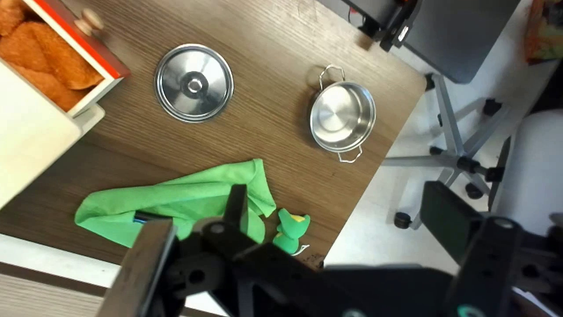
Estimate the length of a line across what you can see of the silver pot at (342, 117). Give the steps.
Real size: about 10.0 cm
Opposite edges: (312, 107), (375, 122)
Apparent size = sqrt((375 - 312)^2 + (122 - 107)^2) = 65 px
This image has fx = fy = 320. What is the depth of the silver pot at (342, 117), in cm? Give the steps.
Depth = focal length * real size / apparent size = 320 * 10.0 / 65 = 49.2 cm
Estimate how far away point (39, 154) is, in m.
0.31
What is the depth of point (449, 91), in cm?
141.4
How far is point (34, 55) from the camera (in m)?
0.31
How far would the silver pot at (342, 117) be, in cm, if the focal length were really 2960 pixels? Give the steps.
Depth = focal length * real size / apparent size = 2960 * 10.0 / 65 = 455.4 cm
